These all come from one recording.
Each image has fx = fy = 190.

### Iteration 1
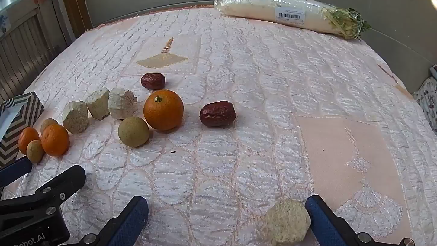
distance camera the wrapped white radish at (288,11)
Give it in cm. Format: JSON {"value_cm": 27.4}

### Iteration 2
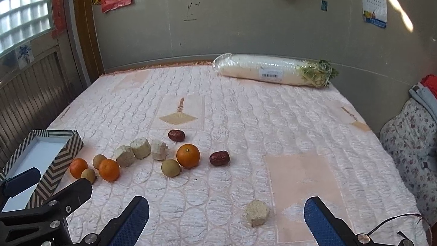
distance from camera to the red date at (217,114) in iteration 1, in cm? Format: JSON {"value_cm": 14.0}
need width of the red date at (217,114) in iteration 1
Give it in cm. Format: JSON {"value_cm": 2.8}
